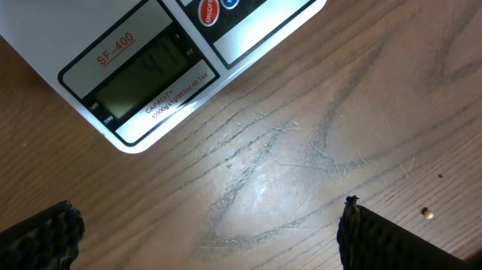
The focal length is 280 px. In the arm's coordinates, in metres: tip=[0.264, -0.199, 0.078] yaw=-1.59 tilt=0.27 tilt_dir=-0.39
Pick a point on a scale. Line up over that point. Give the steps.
Scale: at (137, 41)
Where the gripper would land: (197, 147)
Gap right in the image ≈ -0.032 m
Gap up in the image ≈ 0.064 m
Image right, in the arm's axes = (cos(yaw), sin(yaw)) = (cos(-1.59), sin(-1.59)) = (-0.019, -1.000)
Image up, in the arm's axes = (-sin(yaw), cos(yaw)) = (1.000, -0.019)
Move = gap right * image right + gap up * image up = -0.032 * (-0.019, -1.000) + 0.064 * (1.000, -0.019) = (0.065, 0.031) m
Target = tip + move = (0.264, -0.199) + (0.065, 0.031) = (0.329, -0.168) m
Length of the move = sqrt(0.065^2 + 0.031^2) = 0.072 m
Lined up to begin with (within 0.02 m)? 0.072 >= 0.02, so no
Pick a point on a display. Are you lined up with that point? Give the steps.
Display: at (151, 73)
Where the gripper would land: (197, 147)
Gap right in the image ≈ -0.026 m
Gap up in the image ≈ 0.049 m
Image right, in the arm's axes = (cos(yaw), sin(yaw)) = (cos(-1.59), sin(-1.59)) = (-0.019, -1.000)
Image up, in the arm's axes = (-sin(yaw), cos(yaw)) = (1.000, -0.019)
Move = gap right * image right + gap up * image up = -0.026 * (-0.019, -1.000) + 0.049 * (1.000, -0.019) = (0.049, 0.025) m
Target = tip + move = (0.264, -0.199) + (0.049, 0.025) = (0.313, -0.174) m
Length of the move = sqrt(0.049^2 + 0.025^2) = 0.055 m
Lined up (within 0.02 m)? 0.055 >= 0.02, so no
